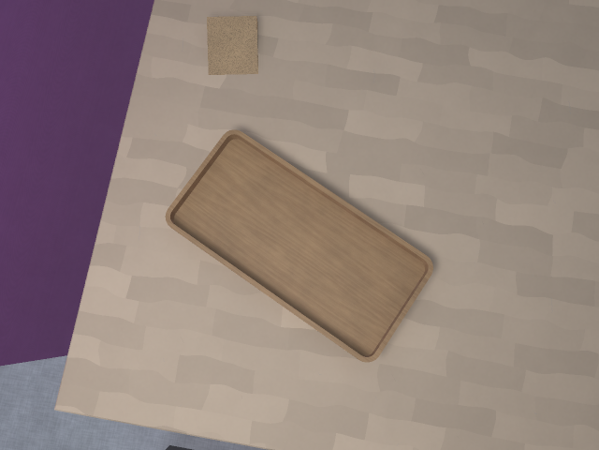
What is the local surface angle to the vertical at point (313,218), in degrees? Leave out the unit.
90
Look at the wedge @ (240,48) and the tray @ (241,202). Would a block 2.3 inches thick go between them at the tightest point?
Yes.
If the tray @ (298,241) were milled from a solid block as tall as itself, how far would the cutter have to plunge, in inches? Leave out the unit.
0.8
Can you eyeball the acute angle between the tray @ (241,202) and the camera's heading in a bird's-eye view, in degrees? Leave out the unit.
56
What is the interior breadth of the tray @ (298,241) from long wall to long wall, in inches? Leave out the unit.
5.8
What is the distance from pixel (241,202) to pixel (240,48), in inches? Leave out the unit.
9.0
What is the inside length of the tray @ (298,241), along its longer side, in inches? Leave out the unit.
12.7
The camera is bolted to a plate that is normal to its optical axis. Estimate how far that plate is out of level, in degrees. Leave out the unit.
10
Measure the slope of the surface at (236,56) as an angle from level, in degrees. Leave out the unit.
13
